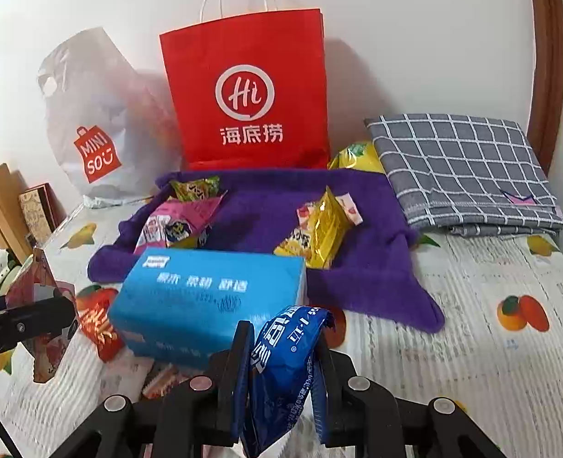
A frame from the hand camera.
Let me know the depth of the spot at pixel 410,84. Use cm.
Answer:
~43.2 centimeters
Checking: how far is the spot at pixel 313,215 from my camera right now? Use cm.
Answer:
~29.0 centimeters
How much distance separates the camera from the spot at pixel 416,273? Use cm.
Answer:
~27.5 centimeters
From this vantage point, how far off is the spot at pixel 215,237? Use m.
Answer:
~0.350 meters
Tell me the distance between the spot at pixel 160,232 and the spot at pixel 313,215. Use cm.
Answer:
~16.5 centimeters
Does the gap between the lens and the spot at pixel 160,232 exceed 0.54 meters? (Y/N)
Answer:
N
